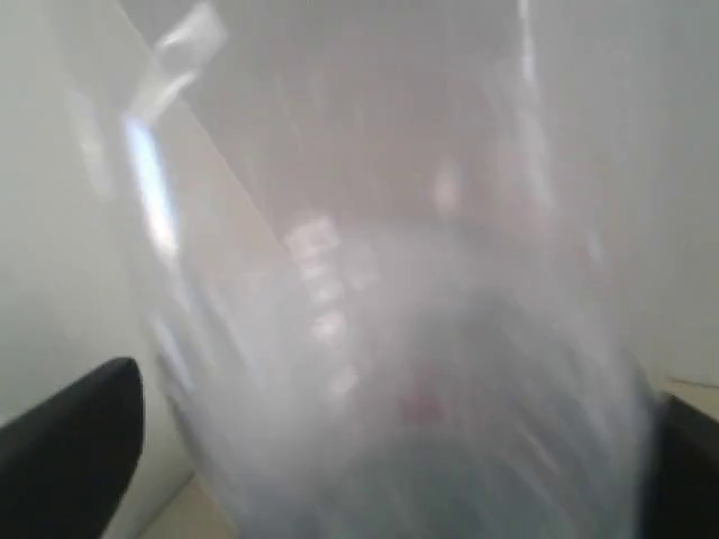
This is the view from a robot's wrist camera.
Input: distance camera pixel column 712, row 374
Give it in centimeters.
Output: approximately 55.5 centimeters
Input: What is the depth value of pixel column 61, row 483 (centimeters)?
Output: approximately 9.5 centimeters
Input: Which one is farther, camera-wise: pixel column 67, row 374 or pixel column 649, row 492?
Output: pixel column 67, row 374
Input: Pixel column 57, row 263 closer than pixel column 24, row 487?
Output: no
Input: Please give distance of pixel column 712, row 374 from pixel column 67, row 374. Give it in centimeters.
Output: approximately 71.5 centimeters
